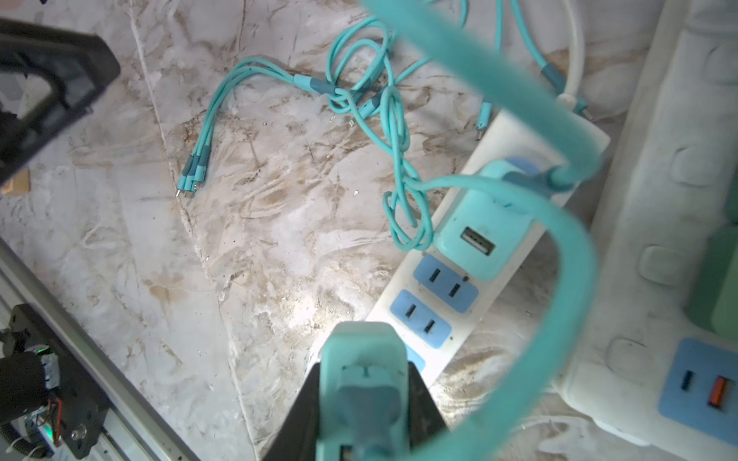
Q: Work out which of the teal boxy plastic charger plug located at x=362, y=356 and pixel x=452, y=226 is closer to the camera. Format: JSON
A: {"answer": "teal boxy plastic charger plug located at x=362, y=356"}
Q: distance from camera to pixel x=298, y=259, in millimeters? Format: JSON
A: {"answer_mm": 208}
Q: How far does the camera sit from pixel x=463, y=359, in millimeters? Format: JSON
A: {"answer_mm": 166}
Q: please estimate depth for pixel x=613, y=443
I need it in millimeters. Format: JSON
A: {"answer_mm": 141}
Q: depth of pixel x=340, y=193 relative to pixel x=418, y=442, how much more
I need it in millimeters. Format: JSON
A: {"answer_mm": 136}
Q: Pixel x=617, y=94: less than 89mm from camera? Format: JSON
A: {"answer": false}
